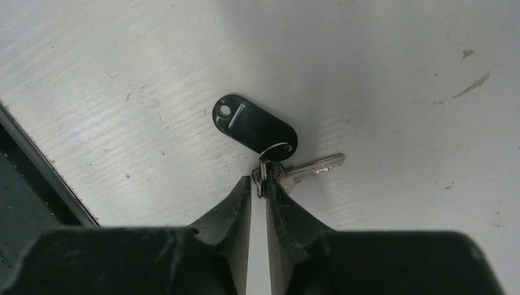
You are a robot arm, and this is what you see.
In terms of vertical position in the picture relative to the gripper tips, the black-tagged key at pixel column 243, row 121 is further up.
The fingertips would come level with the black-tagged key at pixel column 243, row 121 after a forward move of 2 cm.
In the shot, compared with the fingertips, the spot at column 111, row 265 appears lower.
